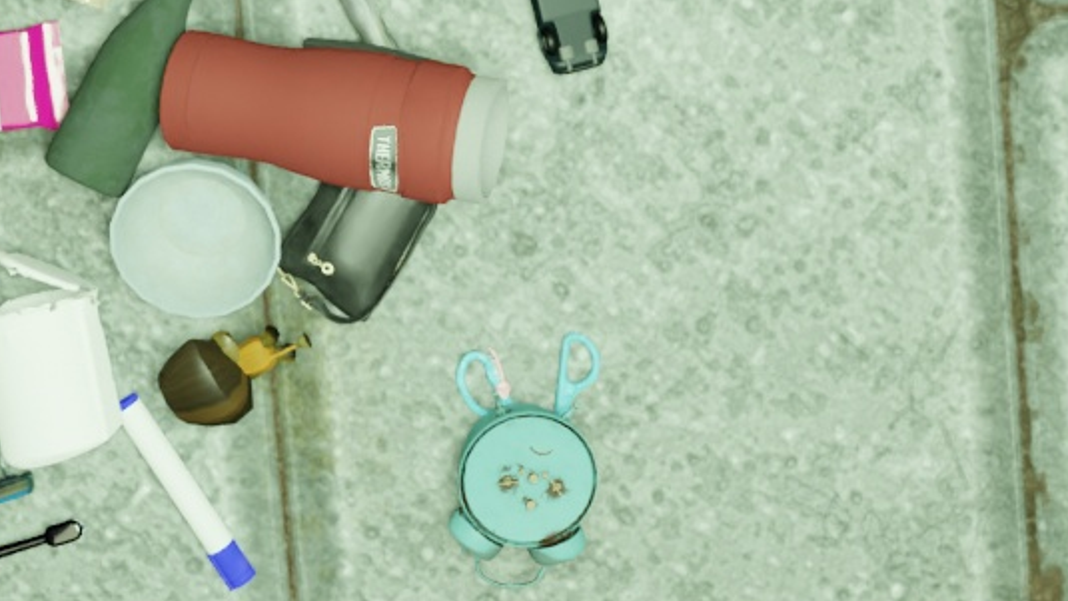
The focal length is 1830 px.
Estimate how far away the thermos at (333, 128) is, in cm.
111.8
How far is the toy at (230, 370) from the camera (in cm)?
115.4
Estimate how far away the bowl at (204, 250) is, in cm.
114.8
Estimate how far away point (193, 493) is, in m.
1.167
